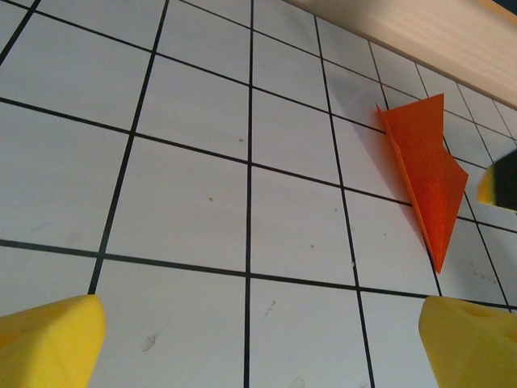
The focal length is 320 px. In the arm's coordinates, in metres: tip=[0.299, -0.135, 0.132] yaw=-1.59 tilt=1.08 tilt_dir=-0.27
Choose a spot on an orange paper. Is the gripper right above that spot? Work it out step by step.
Orange paper: at (429, 178)
Where the gripper would land: (171, 354)
Gap right in the picture ≈ 0.257 m
Gap up in the picture ≈ 0.188 m
Picture right, in the arm's axes = (cos(yaw), sin(yaw)) = (cos(-1.59), sin(-1.59)) = (-0.019, -1.000)
Picture up, in the arm's axes = (-sin(yaw), cos(yaw)) = (1.000, -0.019)
Move = gap right × picture right + gap up × picture up = 0.257 × (-0.019, -1.000) + 0.188 × (1.000, -0.019) = (0.183, -0.261) m
Goal = tip + move = (0.299, -0.135) + (0.183, -0.261) = (0.482, -0.396) m
Distance to move = √(0.183² + (-0.261)²) = 0.319 m
Lined up (within 0.02 m)? 0.319 ≥ 0.02, so no
